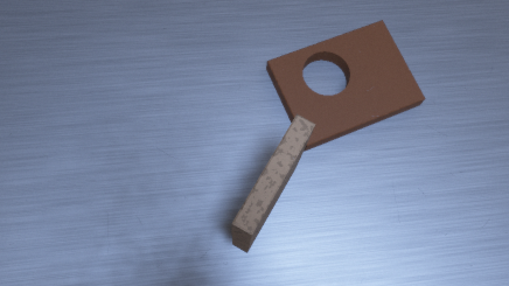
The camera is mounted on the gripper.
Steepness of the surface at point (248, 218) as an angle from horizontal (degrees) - 0°
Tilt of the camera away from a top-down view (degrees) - 18°
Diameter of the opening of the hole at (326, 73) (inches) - 1 inch
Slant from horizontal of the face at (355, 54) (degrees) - 0°
